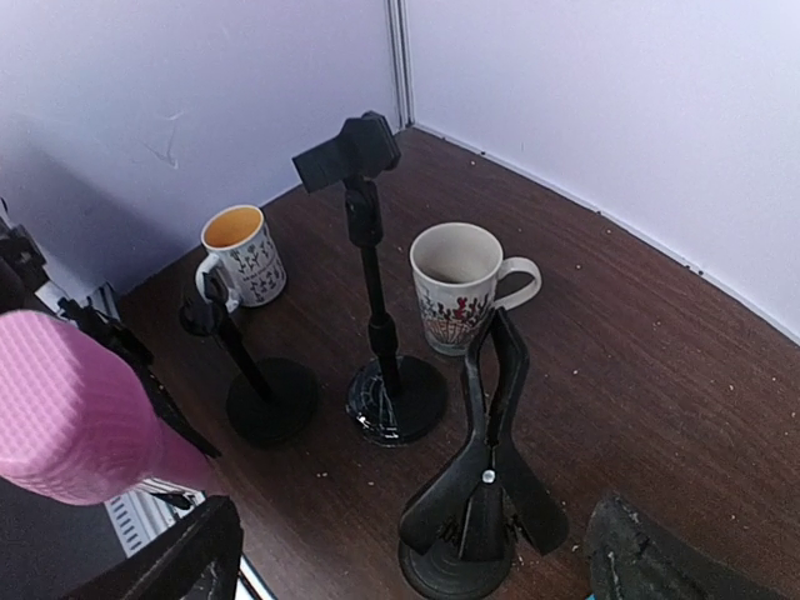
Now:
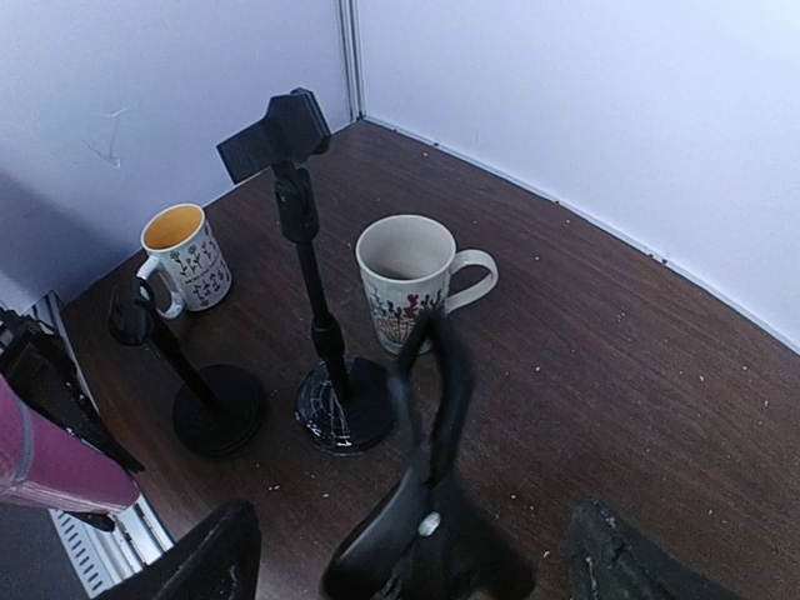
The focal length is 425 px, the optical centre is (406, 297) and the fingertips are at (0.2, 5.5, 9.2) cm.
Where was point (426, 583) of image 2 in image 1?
[483, 525]
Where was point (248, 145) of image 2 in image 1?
[322, 160]
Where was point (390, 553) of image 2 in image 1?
[457, 498]
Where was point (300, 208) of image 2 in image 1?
[368, 216]
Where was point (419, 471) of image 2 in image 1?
[483, 433]
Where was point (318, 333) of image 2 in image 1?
[374, 330]
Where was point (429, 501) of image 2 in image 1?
[489, 458]
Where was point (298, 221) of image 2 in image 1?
[365, 229]
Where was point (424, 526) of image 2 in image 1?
[486, 476]
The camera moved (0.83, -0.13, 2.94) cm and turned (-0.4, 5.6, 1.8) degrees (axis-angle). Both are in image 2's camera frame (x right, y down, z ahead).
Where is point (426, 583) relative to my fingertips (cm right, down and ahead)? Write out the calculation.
In image 1: (483, 525)
Lens distortion: too large to triangulate
Depth ≈ 8.5 cm
Right of the camera ≈ 0.5 cm
Down from the camera ≈ 6.8 cm
From the fingertips = (right, down, depth) − fingertips = (0.5, 6.8, 8.5) − (0.2, 5.5, 9.2) = (0.3, 1.3, -0.7) cm
Between the fingers? yes
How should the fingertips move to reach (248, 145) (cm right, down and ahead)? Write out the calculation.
In image 1: (322, 160)
Lens distortion: too large to triangulate
Depth ≈ 20.5 cm
Right of the camera ≈ -8.4 cm
Down from the camera ≈ -8.0 cm
From the fingertips = (right, down, depth) − fingertips = (-8.4, -8.0, 20.5) − (0.2, 5.5, 9.2) = (-8.6, -13.5, 11.3) cm
Between the fingers? no
